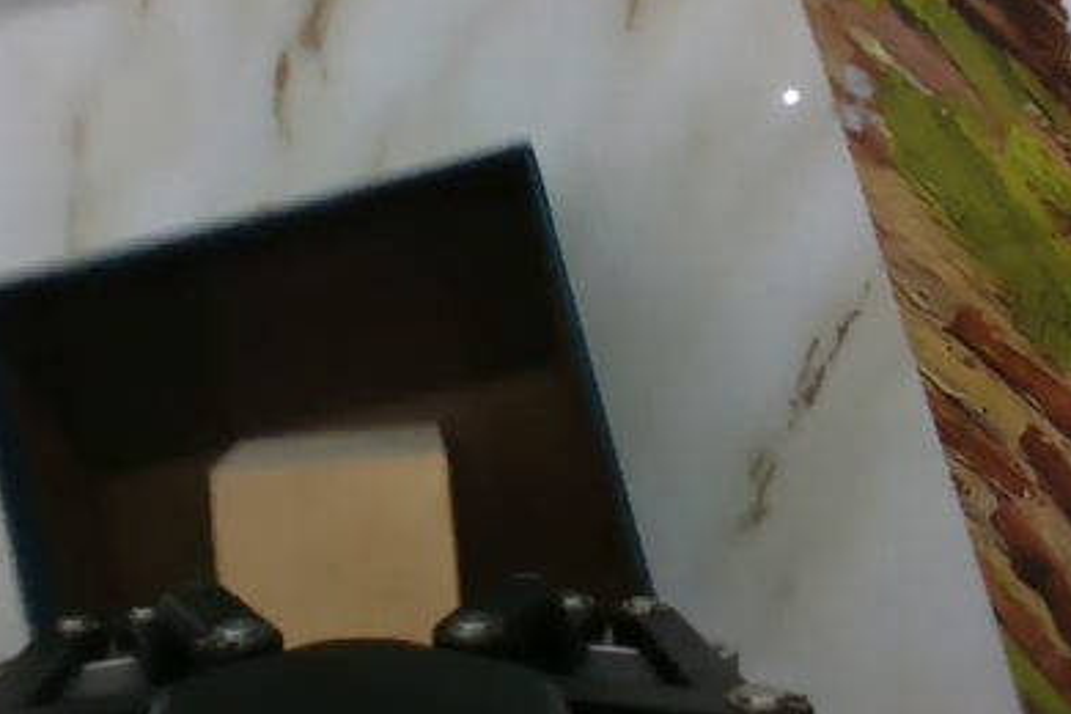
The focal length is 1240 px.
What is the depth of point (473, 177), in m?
0.317
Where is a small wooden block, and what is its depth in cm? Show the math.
Pixel: (330, 501)
Edge pixels: (214, 550), (452, 531)
Size in pixels = sqrt((452 - 214)^2 + (550 - 531)^2) = 239 px
True size ≈ 5.9 cm
Distance = focal length * true size / size in pixels = 1240 * 5.9 / 239 = 30.6 cm
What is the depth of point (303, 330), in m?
0.367
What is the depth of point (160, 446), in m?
0.367
